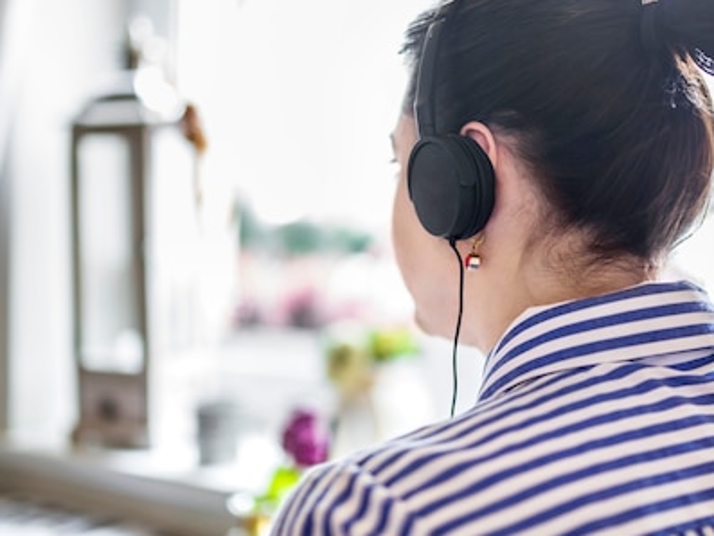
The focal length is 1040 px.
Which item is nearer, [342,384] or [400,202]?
[400,202]

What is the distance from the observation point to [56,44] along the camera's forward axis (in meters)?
2.03

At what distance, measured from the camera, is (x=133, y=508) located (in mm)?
1848

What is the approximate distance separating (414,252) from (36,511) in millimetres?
1225

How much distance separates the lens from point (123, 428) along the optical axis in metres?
1.89

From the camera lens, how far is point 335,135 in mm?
1832

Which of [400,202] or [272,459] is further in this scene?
[272,459]

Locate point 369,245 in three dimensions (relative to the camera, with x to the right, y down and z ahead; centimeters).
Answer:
(3, -5, 209)

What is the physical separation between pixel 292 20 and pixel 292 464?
2.71 feet

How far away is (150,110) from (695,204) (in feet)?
4.05

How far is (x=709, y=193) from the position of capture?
30.8 inches

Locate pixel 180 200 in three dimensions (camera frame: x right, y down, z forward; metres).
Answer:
(-0.32, -0.12, 1.91)

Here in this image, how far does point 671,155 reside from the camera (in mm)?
727

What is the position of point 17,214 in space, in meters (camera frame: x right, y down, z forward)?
(-0.65, -0.10, 2.01)

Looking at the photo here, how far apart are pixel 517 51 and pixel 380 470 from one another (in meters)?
0.30

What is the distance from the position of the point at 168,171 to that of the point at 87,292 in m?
0.27

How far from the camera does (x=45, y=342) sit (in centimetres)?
209

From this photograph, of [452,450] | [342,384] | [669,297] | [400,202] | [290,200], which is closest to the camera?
[452,450]

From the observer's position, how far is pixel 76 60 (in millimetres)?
2076

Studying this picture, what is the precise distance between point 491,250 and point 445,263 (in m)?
0.08

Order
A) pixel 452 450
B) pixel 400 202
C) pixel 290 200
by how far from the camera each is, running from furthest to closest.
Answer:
pixel 290 200 → pixel 400 202 → pixel 452 450

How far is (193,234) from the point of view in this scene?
1921 millimetres

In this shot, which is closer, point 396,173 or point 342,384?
point 396,173
